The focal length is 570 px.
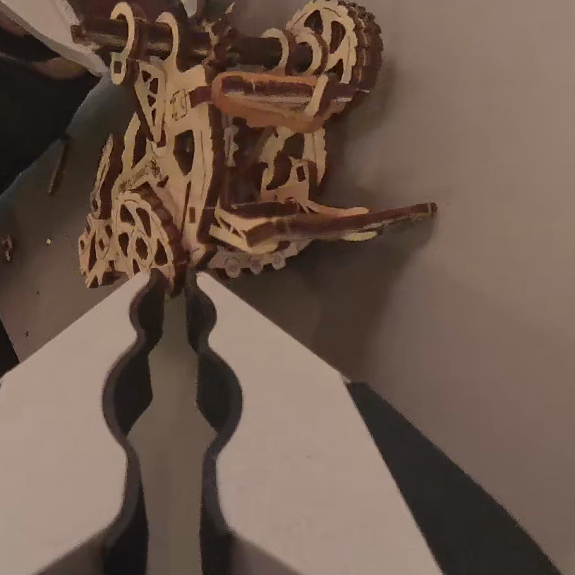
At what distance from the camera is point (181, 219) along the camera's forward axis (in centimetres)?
13.8

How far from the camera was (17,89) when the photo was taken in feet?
0.921

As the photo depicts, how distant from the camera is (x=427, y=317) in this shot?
14.8 centimetres

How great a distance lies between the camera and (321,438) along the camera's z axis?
3.36 inches

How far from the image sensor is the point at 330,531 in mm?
71

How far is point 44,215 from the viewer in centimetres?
32.6
